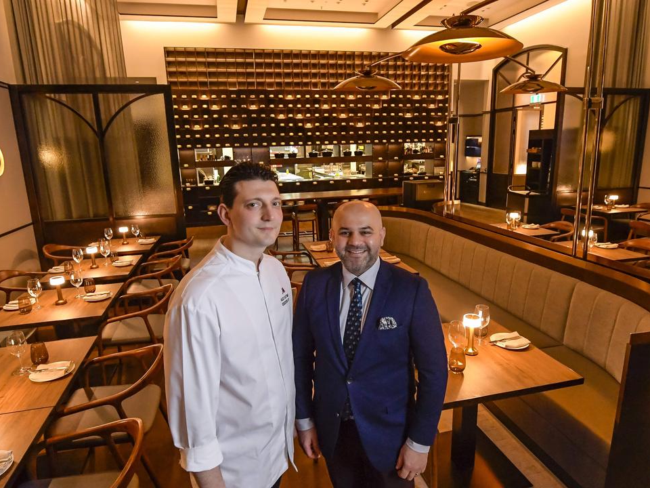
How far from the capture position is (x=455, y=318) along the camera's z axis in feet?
12.7

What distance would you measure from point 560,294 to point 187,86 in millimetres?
8771

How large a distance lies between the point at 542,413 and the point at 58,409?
2602mm

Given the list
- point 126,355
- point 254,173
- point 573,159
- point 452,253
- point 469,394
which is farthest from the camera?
point 573,159

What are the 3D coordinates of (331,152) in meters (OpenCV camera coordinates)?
(0.17, -2.20, 10.53)

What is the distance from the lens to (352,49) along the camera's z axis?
10449 millimetres

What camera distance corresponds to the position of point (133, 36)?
9420 mm

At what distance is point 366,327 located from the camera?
1535mm

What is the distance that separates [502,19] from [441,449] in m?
10.6

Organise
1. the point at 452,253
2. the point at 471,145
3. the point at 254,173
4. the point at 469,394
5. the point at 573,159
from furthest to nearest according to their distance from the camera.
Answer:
the point at 471,145 > the point at 573,159 > the point at 452,253 > the point at 469,394 > the point at 254,173

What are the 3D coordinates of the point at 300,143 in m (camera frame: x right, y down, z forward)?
(-0.54, -2.31, 10.14)

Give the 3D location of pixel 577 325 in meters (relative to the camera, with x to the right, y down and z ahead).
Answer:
(1.76, 0.57, 2.98)

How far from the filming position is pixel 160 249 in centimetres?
667

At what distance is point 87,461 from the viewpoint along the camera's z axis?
2757 millimetres

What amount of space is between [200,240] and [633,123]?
8882mm

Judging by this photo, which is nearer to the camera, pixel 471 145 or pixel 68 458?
pixel 68 458

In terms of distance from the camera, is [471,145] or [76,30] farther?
[471,145]

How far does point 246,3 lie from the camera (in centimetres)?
855

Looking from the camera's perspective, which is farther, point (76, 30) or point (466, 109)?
point (466, 109)

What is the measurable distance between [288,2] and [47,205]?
585 centimetres

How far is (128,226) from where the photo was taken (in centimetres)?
650

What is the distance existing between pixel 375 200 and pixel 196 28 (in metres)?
5.37

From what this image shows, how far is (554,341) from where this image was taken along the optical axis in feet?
10.5
